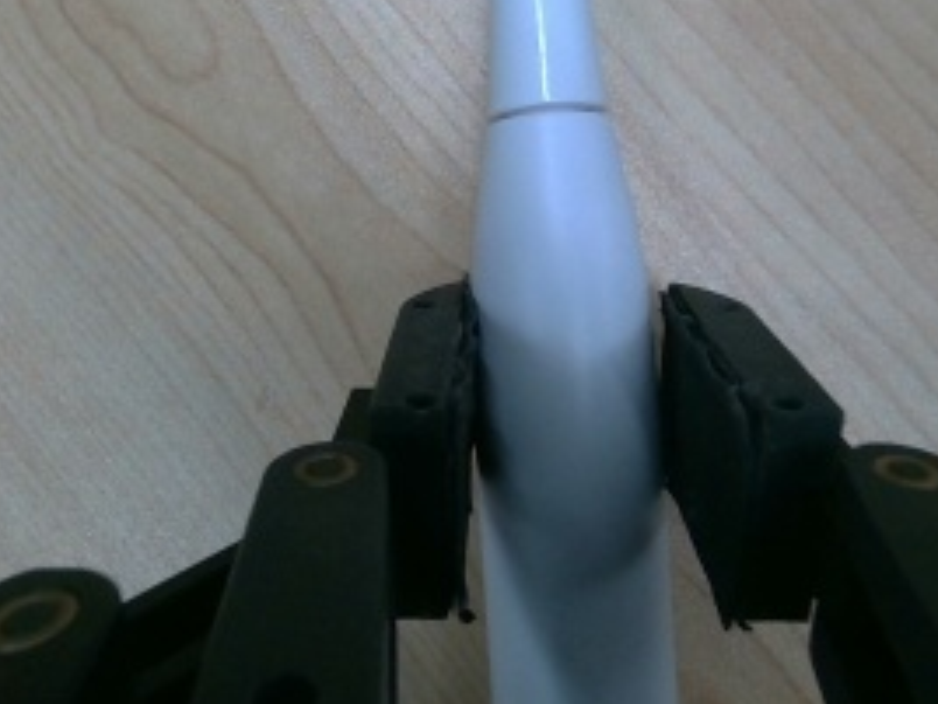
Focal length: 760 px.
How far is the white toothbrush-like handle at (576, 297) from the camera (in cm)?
8.9
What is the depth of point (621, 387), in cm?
8.8
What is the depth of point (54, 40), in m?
0.110
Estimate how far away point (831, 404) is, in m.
0.070
